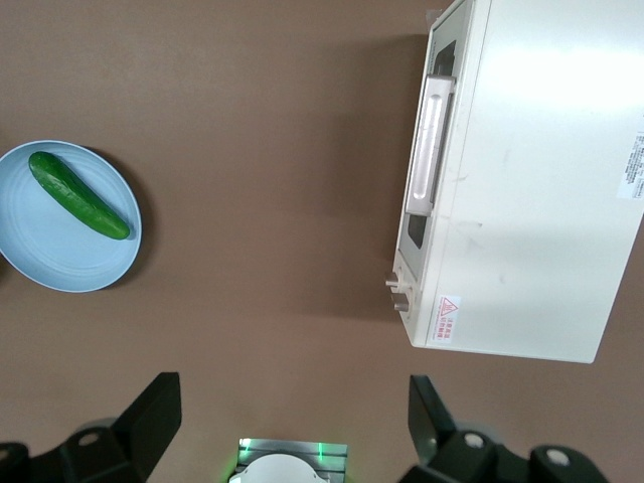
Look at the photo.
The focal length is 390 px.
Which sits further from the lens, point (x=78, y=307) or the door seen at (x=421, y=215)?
Point (x=78, y=307) is more distant.

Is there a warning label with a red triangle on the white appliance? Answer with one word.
Yes

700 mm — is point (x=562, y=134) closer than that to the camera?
Yes

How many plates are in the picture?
There is one plate.

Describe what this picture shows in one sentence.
A brown surface seen from above holds a light blue plate with a green cucumber on it and a white toaster oven, with black gripper parts at the bottom edge.

